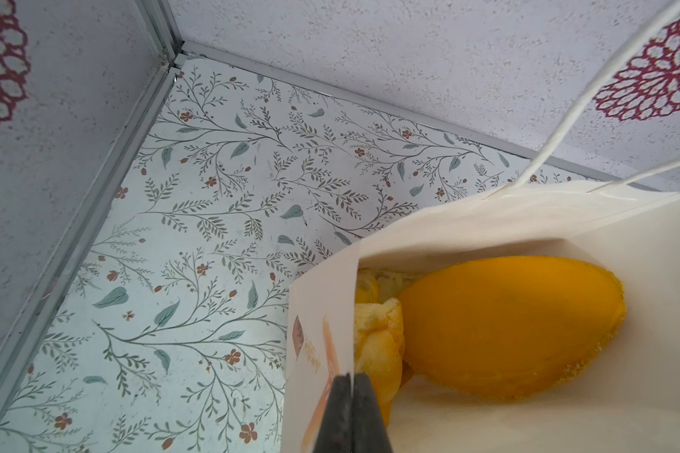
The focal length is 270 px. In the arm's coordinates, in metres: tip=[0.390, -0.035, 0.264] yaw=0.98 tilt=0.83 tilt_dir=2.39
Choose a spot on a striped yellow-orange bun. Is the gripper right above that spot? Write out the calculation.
Striped yellow-orange bun: pixel (536, 304)
Spot straight below the gripper: (313, 355)
Error right in the image ~ 0.111 m
Error up in the image ~ 0.032 m
Image right, in the arm's axes = (cos(yaw), sin(yaw)) = (cos(0.98), sin(0.98)) = (0.557, 0.830)
Image up, in the arm's axes = (-sin(yaw), cos(yaw)) = (-0.830, 0.557)
Move = error right * image right + error up * image up = 0.111 * (0.557, 0.830) + 0.032 * (-0.830, 0.557) = (0.035, 0.110) m
Goal = tip + move = (0.390, -0.035) + (0.035, 0.110) = (0.425, 0.075) m
Length of the move = sqrt(0.035**2 + 0.110**2) = 0.115 m
Lined up (within 0.02 m)? 0.115 >= 0.02, so no
